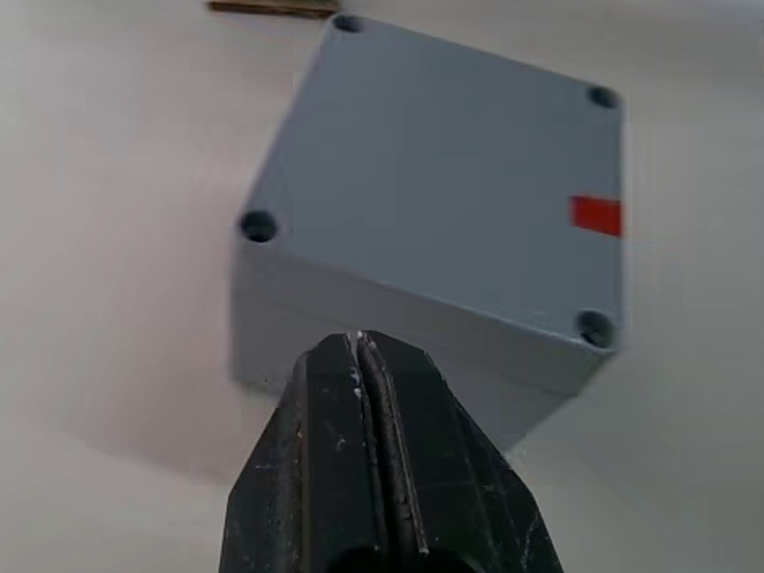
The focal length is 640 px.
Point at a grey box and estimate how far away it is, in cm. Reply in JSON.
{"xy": [434, 198], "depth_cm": 12.5}
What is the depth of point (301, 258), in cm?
11.3
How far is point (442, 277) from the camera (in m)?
0.114
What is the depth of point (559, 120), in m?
0.145
